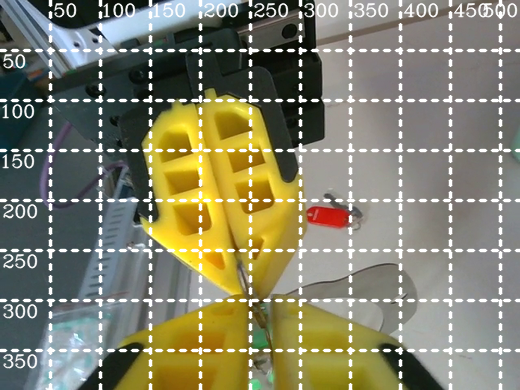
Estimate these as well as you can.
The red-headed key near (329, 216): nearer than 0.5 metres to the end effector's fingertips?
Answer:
yep
